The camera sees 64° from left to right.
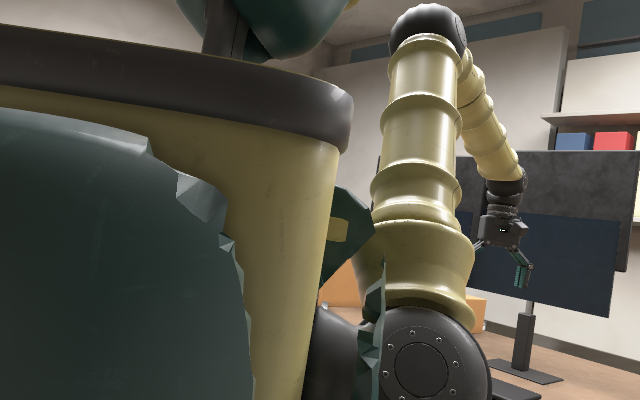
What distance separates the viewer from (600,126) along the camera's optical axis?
3143 millimetres

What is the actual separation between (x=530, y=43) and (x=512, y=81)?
0.917 feet

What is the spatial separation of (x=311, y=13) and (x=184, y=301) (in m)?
0.342

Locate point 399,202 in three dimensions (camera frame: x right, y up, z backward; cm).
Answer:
(8.3, -0.3, -53.3)

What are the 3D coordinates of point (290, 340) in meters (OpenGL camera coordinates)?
(-0.015, -0.071, -0.257)

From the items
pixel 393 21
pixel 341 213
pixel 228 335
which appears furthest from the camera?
pixel 393 21

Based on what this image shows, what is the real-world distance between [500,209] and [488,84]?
114.79 inches

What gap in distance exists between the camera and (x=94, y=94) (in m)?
0.243

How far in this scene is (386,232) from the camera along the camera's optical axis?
1.651 ft

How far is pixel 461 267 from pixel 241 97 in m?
0.336

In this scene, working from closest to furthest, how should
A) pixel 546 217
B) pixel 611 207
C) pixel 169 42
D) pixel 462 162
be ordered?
pixel 611 207 → pixel 546 217 → pixel 462 162 → pixel 169 42

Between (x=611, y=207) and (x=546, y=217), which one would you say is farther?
(x=546, y=217)

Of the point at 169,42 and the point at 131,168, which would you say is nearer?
the point at 131,168

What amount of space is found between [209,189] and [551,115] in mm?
3324

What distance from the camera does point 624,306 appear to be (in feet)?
9.520

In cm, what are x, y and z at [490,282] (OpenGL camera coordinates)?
(68.2, -33.0, -203.6)

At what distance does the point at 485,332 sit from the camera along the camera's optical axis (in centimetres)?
273.0

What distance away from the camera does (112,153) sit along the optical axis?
0.195m

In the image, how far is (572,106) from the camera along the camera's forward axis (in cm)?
328.6

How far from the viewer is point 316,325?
0.442 metres

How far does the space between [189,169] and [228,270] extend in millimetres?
69

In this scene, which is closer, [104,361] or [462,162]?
[104,361]

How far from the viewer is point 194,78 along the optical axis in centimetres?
24.1
